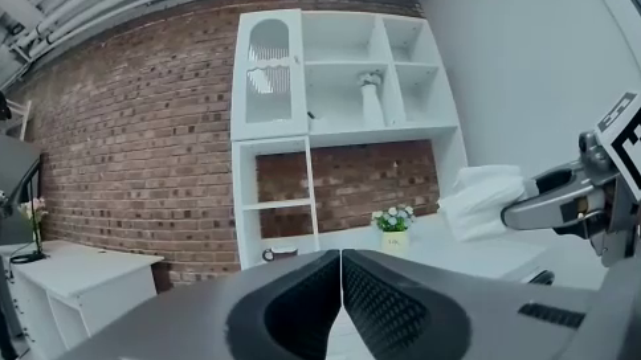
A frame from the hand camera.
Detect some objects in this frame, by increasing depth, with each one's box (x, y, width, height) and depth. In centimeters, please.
- white shelf cabinet: [232, 11, 234, 256], 77.0 cm
- potted flower plant: [372, 205, 43, 49], 77.5 cm
- white vase: [381, 230, 28, 25], 77.5 cm
- white vase: [362, 83, 23, 45], 88.8 cm

